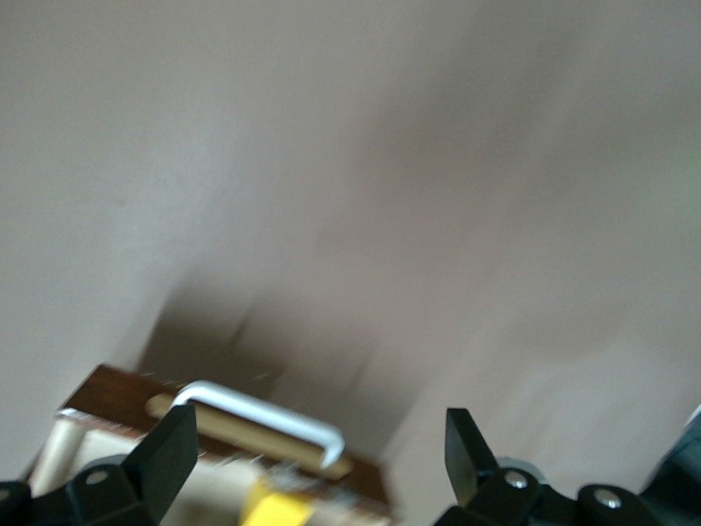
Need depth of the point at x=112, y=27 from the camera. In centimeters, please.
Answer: Relative to the camera, the point at x=112, y=27 sits at a depth of 42.7 centimeters.
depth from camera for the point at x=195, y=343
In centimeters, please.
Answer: The distance between the lens and the point at x=195, y=343 is 53.9 centimeters.
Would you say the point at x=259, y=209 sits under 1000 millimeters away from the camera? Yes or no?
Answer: yes
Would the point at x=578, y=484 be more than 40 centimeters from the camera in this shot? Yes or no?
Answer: yes
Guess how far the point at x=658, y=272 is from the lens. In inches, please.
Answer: The point at x=658, y=272 appears at a camera distance of 23.2 inches.
